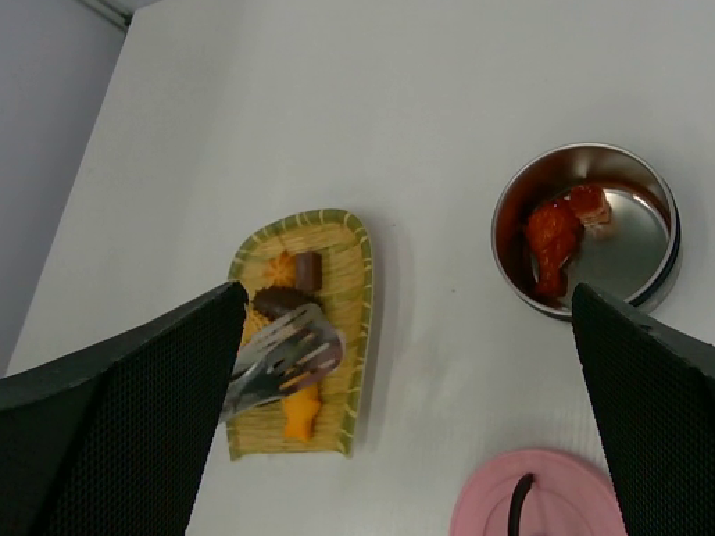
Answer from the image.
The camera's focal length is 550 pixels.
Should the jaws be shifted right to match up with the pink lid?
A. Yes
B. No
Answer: A.
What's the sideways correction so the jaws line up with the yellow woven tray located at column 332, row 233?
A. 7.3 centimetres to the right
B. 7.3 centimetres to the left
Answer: B.
